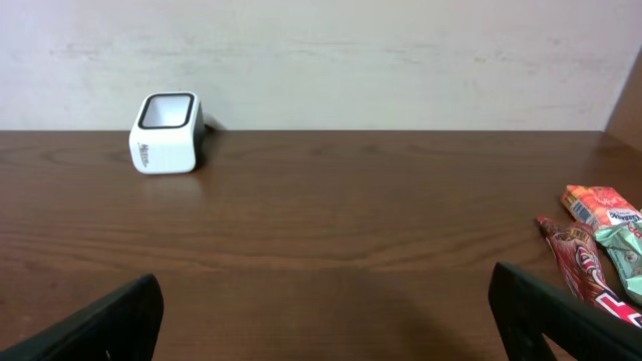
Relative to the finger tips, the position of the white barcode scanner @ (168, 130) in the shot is higher.
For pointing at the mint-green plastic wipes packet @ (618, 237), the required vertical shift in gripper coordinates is down.
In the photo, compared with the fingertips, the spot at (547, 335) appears lower.
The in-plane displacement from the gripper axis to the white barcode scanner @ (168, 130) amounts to 0.21 meters left and 0.06 meters down.
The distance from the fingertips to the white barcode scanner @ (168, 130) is 0.43 meters.
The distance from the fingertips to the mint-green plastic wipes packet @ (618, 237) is 0.39 meters.
